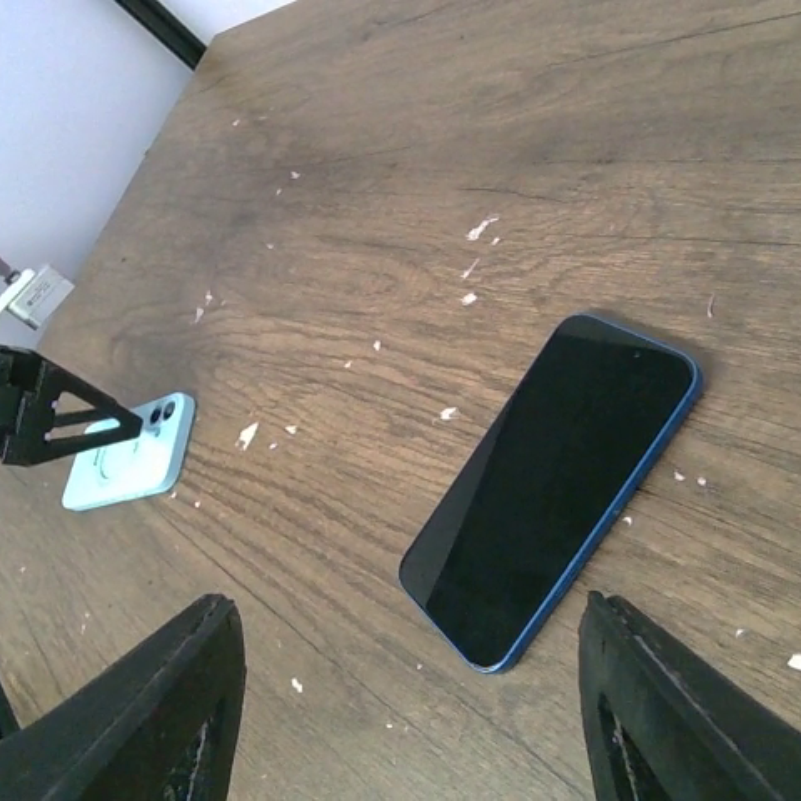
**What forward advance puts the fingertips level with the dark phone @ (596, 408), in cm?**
Estimated 16.8 centimeters.

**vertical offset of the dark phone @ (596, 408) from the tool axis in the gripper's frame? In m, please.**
It's 0.043 meters down.

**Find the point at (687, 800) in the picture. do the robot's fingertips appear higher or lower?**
The robot's fingertips are higher in the picture.

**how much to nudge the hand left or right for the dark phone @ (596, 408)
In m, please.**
Should be 0.075 meters right.

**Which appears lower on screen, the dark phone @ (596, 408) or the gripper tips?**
In the picture, the gripper tips appear lower than the dark phone @ (596, 408).

